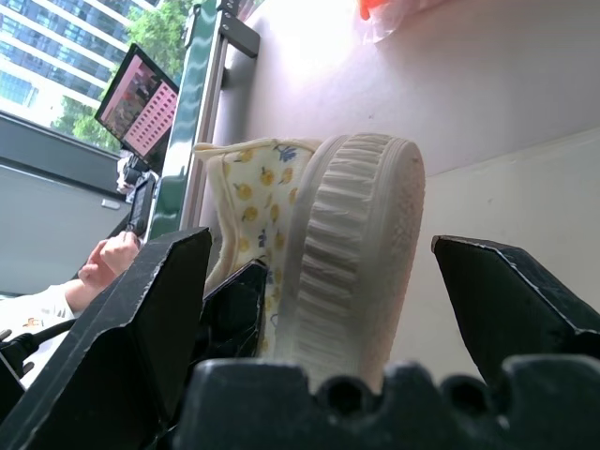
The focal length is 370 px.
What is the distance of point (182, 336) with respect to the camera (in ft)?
0.252

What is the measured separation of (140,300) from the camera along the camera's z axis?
0.200ft

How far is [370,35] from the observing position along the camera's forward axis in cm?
30.7

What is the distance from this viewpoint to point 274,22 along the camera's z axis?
471 mm

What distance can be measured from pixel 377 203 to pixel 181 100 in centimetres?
45.5

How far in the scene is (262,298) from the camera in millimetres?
123

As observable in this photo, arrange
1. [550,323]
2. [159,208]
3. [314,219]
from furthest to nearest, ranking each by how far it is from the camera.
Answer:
[159,208], [314,219], [550,323]

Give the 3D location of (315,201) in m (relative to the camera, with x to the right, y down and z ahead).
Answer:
(0.005, -0.006, 0.099)

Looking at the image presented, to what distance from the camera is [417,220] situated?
115 mm

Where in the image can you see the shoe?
(361,244)

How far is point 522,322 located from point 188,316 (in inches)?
2.67

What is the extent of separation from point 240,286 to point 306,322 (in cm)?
3.3

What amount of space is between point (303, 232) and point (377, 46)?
0.256m

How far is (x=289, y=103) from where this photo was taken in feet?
1.264

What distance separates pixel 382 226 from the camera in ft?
0.307

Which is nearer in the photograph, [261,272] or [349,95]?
[261,272]

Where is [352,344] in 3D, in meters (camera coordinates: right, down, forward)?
(0.015, 0.031, 0.096)

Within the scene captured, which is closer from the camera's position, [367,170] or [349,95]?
[367,170]
